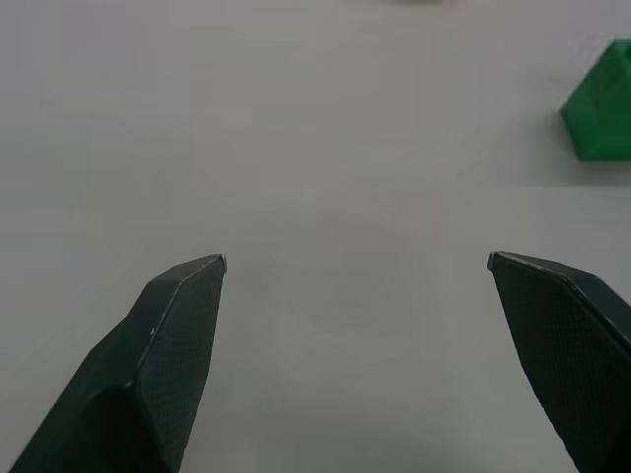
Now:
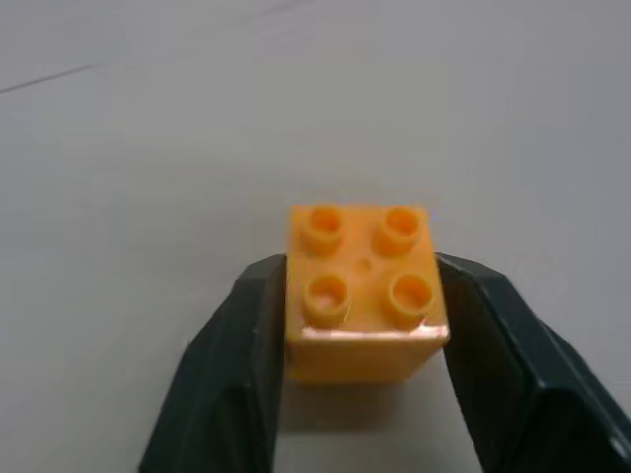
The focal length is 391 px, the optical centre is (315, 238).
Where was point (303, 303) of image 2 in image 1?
out of view
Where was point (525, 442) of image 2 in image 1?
on the gripper
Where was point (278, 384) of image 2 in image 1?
on the gripper
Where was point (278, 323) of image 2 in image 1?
on the gripper
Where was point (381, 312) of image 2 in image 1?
out of view
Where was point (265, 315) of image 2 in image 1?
on the gripper
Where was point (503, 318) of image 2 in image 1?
on the gripper
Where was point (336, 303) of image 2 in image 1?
out of view
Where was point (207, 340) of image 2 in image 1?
on the gripper
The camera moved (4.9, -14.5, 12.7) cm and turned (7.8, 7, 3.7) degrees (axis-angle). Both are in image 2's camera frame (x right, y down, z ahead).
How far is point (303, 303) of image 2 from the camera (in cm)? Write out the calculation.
Match in image 1: out of view, so can't triangulate
Depth by eye: about 7.6 cm
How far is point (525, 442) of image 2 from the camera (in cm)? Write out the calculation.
Match in image 1: it moves with the camera, so can't triangulate
Depth by eye: about 6.2 cm
